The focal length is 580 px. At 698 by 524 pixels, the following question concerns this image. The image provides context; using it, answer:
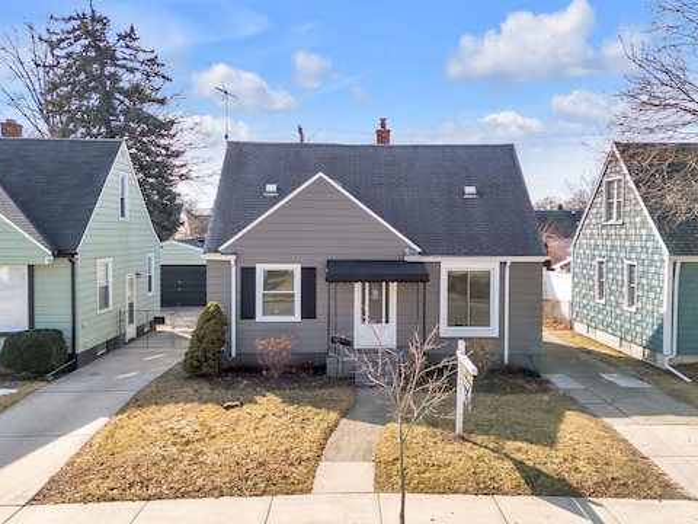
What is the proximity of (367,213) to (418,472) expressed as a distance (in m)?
7.37

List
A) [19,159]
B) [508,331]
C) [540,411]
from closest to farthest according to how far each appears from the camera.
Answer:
[540,411] < [508,331] < [19,159]

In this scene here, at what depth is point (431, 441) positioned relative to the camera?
28.5 ft

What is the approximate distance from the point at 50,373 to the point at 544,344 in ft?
45.4

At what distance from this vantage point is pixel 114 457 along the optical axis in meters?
8.31

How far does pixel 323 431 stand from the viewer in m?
9.35

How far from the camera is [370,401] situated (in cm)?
1139

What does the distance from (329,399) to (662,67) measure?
328 inches

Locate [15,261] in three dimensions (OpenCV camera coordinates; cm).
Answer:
(-770, -2, 1349)

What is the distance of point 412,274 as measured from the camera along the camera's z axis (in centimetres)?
1304

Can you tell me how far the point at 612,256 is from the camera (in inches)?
684

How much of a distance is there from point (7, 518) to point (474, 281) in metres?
10.5

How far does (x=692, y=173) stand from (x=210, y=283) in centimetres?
1112

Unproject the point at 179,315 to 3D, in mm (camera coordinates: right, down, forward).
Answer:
(-7223, 2268, 24809)

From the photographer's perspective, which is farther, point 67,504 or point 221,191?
point 221,191

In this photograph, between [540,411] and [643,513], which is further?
[540,411]

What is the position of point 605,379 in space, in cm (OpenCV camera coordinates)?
(601, 274, 1340)

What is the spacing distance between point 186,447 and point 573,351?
12241 mm

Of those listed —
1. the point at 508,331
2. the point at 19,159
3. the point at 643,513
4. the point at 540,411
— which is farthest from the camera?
the point at 19,159

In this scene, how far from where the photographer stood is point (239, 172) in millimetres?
16144

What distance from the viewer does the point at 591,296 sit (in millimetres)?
19011

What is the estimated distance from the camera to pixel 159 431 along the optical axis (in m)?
9.28

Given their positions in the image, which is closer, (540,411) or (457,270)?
(540,411)
